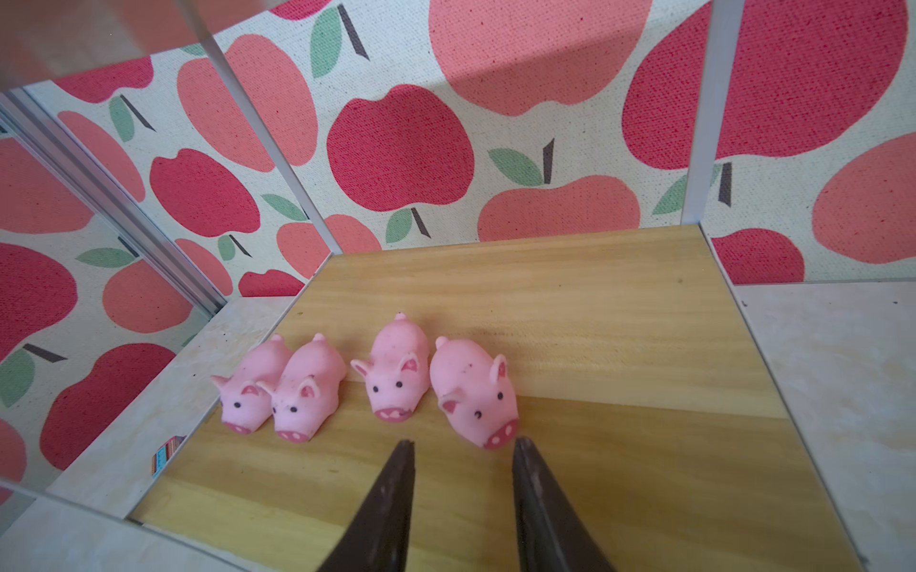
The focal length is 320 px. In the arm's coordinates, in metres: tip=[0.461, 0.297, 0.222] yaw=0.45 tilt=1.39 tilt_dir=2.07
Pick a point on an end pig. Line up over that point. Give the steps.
End pig: at (471, 391)
Where the gripper would land: (492, 512)
Offset right in the image ≈ 0.000 m
Offset up in the image ≈ 0.032 m
Image right, in the arm's axes = (cos(yaw), sin(yaw)) = (cos(0.45), sin(0.45)) = (0.900, 0.435)
Image up, in the arm's axes = (-sin(yaw), cos(yaw)) = (-0.435, 0.900)
Move = offset right × image right + offset up × image up = 0.000 × (0.900, 0.435) + 0.032 × (-0.435, 0.900) = (-0.014, 0.029) m
Goal = tip + move = (0.461, 0.297) + (-0.014, 0.029) = (0.447, 0.326) m
Distance to move = √((-0.014)² + 0.029²) = 0.032 m
Lined up before moving (within 0.02 m)? 0.032 ≥ 0.02, so no
